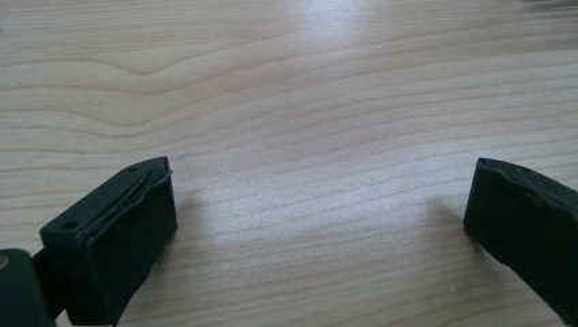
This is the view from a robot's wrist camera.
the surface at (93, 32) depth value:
17.5 cm
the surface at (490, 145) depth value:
14.6 cm
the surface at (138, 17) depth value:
18.0 cm
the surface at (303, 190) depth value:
13.8 cm
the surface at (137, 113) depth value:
15.3 cm
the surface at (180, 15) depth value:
18.0 cm
